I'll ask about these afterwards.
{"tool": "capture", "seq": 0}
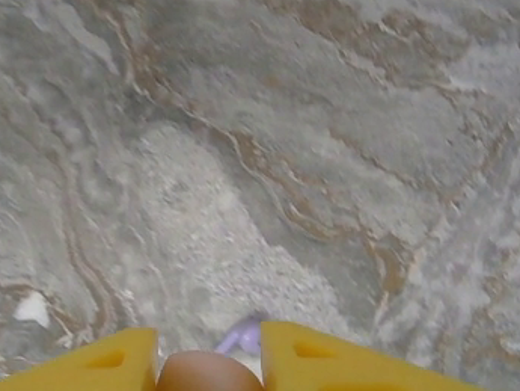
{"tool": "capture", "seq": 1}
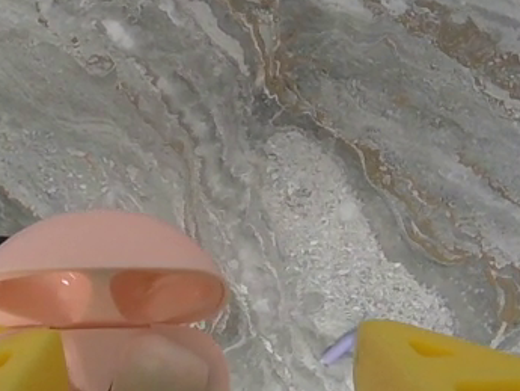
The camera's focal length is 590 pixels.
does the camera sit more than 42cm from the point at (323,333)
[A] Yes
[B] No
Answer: B
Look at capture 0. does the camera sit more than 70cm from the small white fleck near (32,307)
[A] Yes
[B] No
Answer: B
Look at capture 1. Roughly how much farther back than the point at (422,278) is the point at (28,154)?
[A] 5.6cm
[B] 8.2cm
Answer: A
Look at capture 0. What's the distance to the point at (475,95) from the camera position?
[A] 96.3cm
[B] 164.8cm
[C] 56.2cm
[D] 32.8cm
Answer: D
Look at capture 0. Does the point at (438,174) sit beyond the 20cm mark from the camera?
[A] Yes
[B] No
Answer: A
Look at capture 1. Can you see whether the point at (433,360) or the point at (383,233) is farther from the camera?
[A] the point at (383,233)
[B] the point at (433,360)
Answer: A
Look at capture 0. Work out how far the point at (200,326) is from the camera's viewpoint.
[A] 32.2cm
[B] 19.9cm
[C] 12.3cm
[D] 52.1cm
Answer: A
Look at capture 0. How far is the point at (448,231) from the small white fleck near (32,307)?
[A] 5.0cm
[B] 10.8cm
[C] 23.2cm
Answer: C
